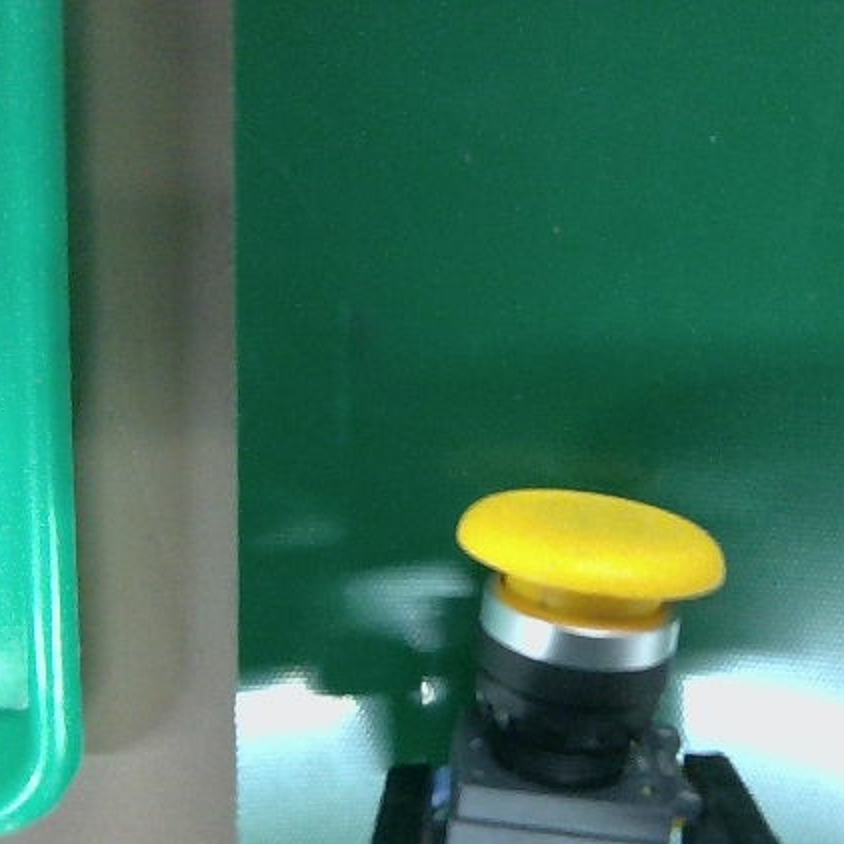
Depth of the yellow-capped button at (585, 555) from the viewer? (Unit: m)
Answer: 0.133 m
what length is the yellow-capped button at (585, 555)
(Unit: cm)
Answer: 4.0 cm
